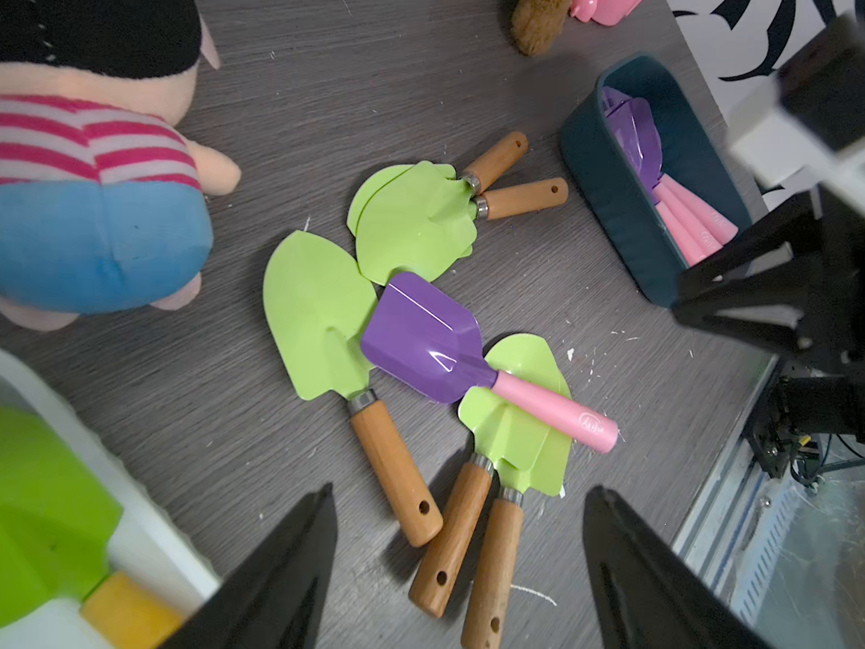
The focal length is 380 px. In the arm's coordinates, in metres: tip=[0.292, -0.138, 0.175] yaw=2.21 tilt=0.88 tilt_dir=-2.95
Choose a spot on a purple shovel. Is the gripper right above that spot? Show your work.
Purple shovel: pixel (421, 337)
Where the gripper would land: (330, 460)
Error right in the picture: about 0.053 m
Error up in the picture: about 0.074 m
Picture right, in the arm's axes = (cos(yaw), sin(yaw)) = (cos(2.21), sin(2.21)) = (-0.597, 0.803)
Picture up, in the arm's axes = (-sin(yaw), cos(yaw)) = (-0.803, -0.597)
Move = error right * picture right + error up * picture up = 0.053 * (-0.597, 0.803) + 0.074 * (-0.803, -0.597) = (-0.091, -0.002) m
Target = tip + move = (0.292, -0.138) + (-0.091, -0.002) = (0.201, -0.140) m
Distance to move = sqrt((-0.091)^2 + (-0.002)^2) = 0.091 m
Lined up (within 0.02 m)? 0.091 >= 0.02, so no
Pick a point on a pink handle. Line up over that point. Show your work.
Pink handle: pixel (559, 411)
Where the gripper would land: (330, 460)
Error right in the picture: about 0.155 m
Error up in the picture: about 0.027 m
Picture right, in the arm's axes = (cos(yaw), sin(yaw)) = (cos(2.21), sin(2.21)) = (-0.597, 0.803)
Picture up, in the arm's axes = (-sin(yaw), cos(yaw)) = (-0.803, -0.597)
Move = error right * picture right + error up * picture up = 0.155 * (-0.597, 0.803) + 0.027 * (-0.803, -0.597) = (-0.114, 0.108) m
Target = tip + move = (0.292, -0.138) + (-0.114, 0.108) = (0.178, -0.030) m
Distance to move = sqrt((-0.114)^2 + 0.108^2) = 0.157 m
Lined up before the move (within 0.02 m)? 0.157 >= 0.02, so no
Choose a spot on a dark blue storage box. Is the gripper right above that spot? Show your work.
Dark blue storage box: pixel (612, 189)
Where the gripper would land: (330, 460)
Error right in the picture: about 0.229 m
Error up in the picture: about 0.213 m
Picture right, in the arm's axes = (cos(yaw), sin(yaw)) = (cos(2.21), sin(2.21)) = (-0.597, 0.803)
Picture up, in the arm's axes = (-sin(yaw), cos(yaw)) = (-0.803, -0.597)
Move = error right * picture right + error up * picture up = 0.229 * (-0.597, 0.803) + 0.213 * (-0.803, -0.597) = (-0.308, 0.057) m
Target = tip + move = (0.292, -0.138) + (-0.308, 0.057) = (-0.016, -0.081) m
Distance to move = sqrt((-0.308)^2 + 0.057^2) = 0.313 m
Lined up (within 0.02 m)? 0.313 >= 0.02, so no
